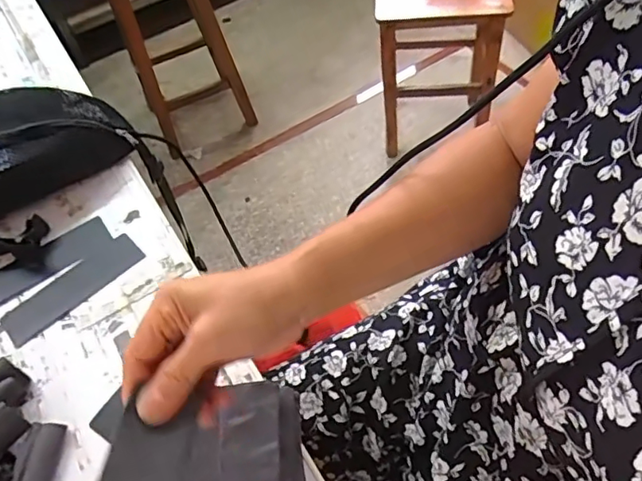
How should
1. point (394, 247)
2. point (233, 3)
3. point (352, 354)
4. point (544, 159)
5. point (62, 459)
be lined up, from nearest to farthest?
point (544, 159), point (394, 247), point (62, 459), point (352, 354), point (233, 3)

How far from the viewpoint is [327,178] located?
166.6cm

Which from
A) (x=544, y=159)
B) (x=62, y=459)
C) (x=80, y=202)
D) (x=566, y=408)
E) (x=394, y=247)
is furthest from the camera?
(x=80, y=202)

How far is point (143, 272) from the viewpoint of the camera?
59.7 centimetres

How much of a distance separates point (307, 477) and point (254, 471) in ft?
0.20

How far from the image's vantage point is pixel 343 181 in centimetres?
165.7

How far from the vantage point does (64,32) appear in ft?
6.05

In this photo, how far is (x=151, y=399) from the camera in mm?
336

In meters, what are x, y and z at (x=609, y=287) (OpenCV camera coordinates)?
(0.136, 0.022, 0.254)

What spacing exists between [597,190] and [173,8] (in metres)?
2.15

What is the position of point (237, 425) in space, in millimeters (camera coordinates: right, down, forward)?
(-63, 141, 426)

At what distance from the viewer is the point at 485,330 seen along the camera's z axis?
1.347ft

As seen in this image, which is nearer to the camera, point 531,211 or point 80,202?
point 531,211

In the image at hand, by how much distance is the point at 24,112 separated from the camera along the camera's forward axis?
0.66 m

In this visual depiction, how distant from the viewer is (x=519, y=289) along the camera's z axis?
0.32 meters

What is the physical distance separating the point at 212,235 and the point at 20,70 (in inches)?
32.37

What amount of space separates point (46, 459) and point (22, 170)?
13.21 inches

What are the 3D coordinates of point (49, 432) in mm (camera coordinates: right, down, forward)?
(-234, 166, 494)

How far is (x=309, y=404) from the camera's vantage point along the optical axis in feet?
1.90

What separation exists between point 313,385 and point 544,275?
34.3 cm

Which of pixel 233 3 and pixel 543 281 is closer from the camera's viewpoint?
pixel 543 281

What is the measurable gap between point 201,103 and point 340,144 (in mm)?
458

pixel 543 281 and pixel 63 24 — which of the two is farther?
pixel 63 24
